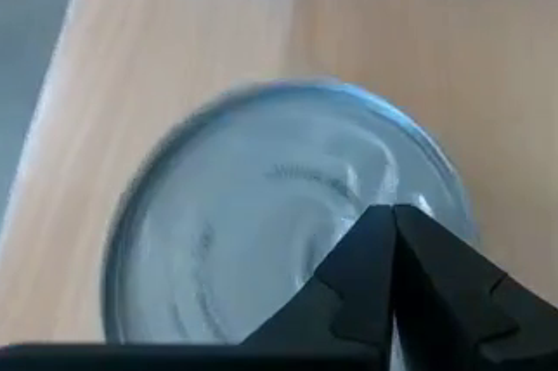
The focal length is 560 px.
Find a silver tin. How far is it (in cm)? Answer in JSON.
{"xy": [281, 226], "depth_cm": 14.9}
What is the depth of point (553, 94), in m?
0.150
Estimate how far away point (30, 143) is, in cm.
18.9
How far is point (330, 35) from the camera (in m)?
0.173
